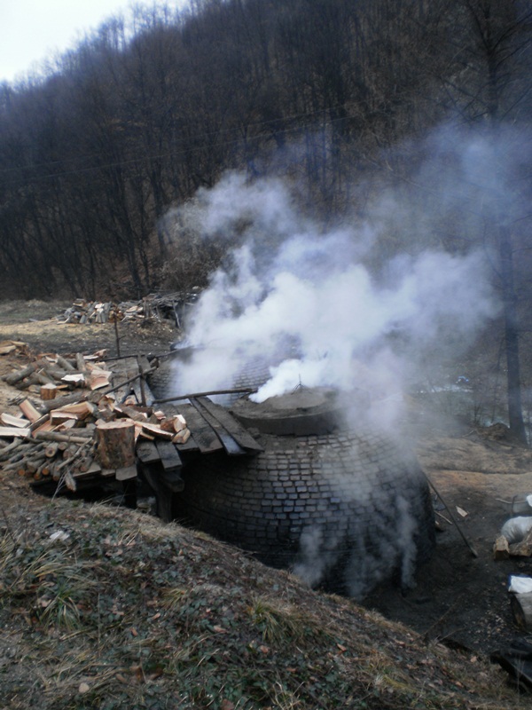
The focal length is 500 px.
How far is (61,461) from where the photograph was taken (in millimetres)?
6414

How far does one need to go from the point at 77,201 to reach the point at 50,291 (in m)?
5.74

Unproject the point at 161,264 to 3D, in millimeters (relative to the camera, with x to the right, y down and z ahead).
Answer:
(-5463, -4719, 26406)

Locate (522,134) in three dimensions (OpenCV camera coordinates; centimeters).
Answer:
(563, -483, 1104)

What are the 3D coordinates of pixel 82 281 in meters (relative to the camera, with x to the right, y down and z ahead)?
(-10.60, -4.23, 29.14)

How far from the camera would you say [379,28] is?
23641 millimetres

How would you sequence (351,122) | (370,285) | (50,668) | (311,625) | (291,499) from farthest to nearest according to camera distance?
(351,122) → (370,285) → (291,499) → (311,625) → (50,668)

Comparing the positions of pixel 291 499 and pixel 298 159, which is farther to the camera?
pixel 298 159

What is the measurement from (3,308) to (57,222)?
6778mm

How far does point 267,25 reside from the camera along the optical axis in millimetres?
27109

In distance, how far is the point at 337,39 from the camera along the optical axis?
80.1ft

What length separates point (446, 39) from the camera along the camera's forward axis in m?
11.7

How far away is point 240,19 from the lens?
2858 cm

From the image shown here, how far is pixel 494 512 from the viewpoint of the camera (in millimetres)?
8102

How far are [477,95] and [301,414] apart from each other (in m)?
8.94

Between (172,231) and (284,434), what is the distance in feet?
73.9

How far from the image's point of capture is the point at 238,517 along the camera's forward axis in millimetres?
6305

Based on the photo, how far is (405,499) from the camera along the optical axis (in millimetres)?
6562

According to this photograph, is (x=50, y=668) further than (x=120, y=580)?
No

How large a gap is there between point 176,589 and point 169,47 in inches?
1219

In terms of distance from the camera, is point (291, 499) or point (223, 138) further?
point (223, 138)

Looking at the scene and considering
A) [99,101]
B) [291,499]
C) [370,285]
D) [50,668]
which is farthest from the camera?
[99,101]

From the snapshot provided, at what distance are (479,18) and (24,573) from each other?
1322 cm
